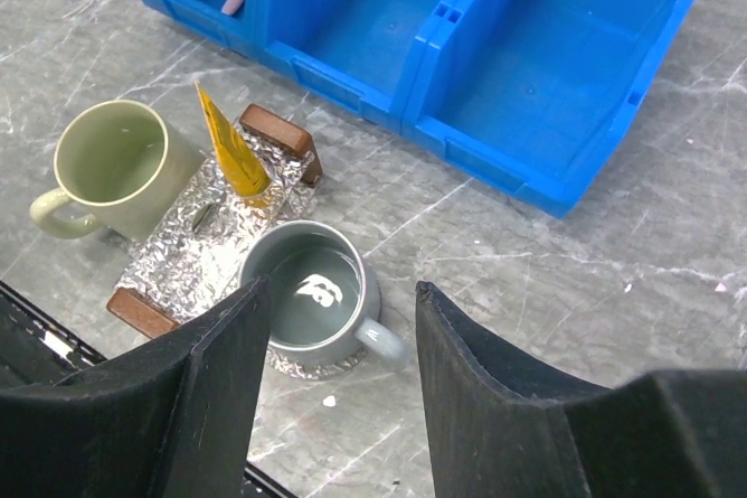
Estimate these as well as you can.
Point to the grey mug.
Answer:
(x=312, y=279)
